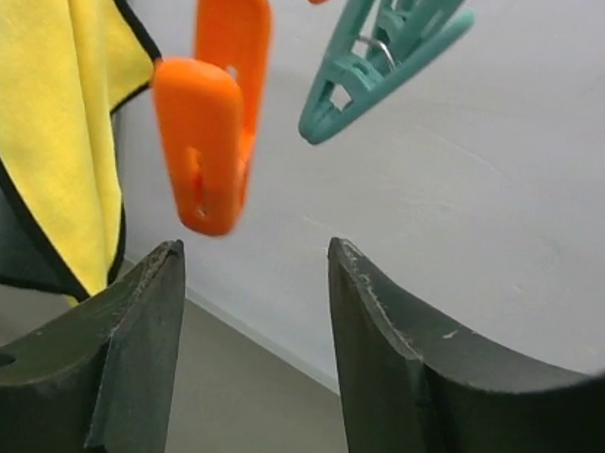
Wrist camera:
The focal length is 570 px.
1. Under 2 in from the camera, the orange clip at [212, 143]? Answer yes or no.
No
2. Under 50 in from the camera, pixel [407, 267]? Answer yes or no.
Yes
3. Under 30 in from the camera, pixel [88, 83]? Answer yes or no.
Yes
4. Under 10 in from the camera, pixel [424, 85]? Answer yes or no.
No
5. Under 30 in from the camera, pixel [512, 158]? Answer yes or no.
Yes
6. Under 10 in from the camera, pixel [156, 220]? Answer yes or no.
No
